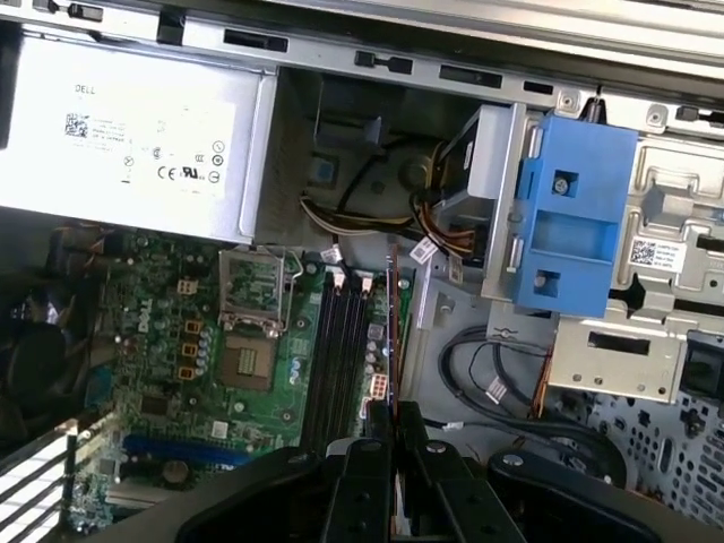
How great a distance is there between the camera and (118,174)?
0.20 meters

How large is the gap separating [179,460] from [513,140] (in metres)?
0.33

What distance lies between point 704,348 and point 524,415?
160 mm

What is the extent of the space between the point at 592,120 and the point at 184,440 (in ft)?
1.15

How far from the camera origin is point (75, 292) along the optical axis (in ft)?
0.89

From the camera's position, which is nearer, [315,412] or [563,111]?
[563,111]

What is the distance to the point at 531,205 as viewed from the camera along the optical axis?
0.632 ft

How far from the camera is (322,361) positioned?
34.3 cm

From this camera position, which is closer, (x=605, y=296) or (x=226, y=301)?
(x=605, y=296)

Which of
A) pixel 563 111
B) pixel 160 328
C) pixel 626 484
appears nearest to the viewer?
pixel 563 111

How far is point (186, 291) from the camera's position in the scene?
0.34 m

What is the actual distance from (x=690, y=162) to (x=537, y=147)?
2.79 inches

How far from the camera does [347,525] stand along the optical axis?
0.08 meters

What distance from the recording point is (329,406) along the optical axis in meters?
0.35

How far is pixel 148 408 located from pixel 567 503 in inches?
13.26

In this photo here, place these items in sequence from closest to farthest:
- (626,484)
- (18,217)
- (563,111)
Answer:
(563,111)
(18,217)
(626,484)

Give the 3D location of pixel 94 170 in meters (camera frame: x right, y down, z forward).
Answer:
(-0.121, -0.048, 0.199)

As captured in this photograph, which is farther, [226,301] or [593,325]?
[226,301]

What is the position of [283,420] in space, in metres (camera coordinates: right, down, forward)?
(-0.063, 0.113, 0.352)

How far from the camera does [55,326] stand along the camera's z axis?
10.23 inches

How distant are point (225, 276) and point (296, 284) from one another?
0.05 m

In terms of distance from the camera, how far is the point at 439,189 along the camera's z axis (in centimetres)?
28.0

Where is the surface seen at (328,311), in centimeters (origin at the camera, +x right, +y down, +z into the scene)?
(-2.6, 2.6, 34.0)
